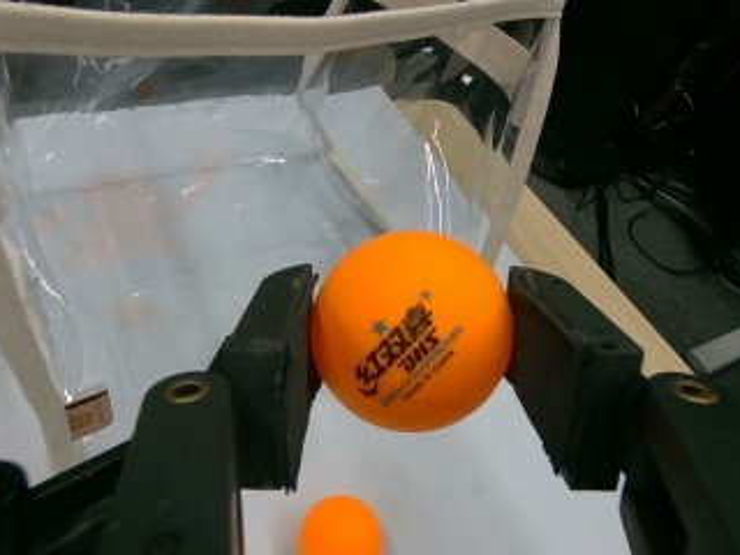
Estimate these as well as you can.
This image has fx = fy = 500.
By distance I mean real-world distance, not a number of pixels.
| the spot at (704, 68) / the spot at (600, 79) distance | 0.4 meters |
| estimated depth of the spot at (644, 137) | 1.6 meters |
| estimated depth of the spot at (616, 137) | 1.6 meters |
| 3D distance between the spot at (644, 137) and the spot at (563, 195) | 0.4 meters |
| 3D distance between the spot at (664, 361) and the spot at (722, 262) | 1.4 meters |
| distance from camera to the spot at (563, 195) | 1.6 meters |
